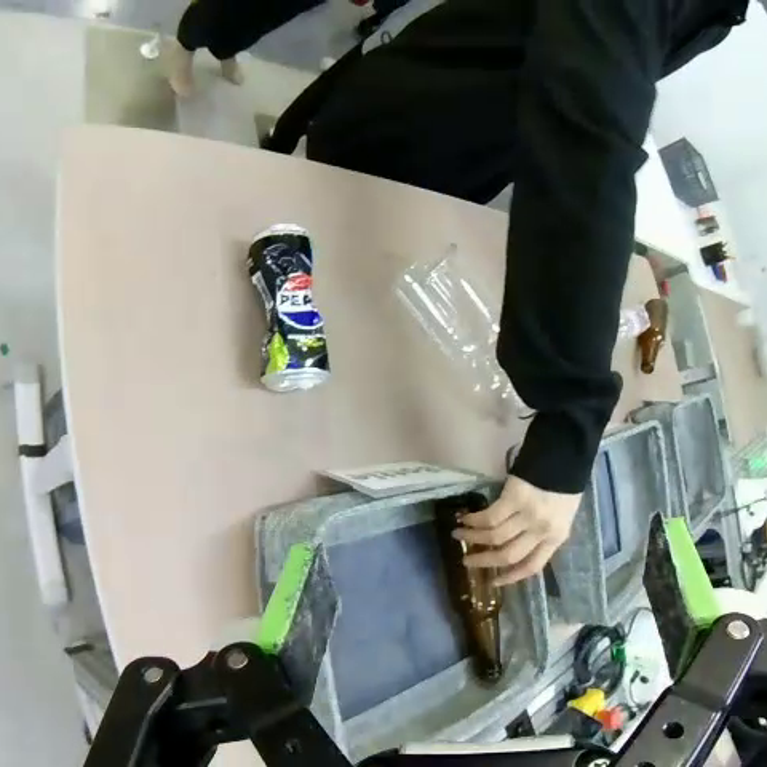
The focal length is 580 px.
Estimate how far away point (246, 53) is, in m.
1.692
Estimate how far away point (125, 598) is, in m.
0.362
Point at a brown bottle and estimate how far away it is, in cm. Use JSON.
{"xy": [476, 615], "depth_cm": 54.2}
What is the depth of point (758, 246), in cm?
283.9
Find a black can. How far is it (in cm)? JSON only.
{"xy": [290, 309], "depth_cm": 45.7}
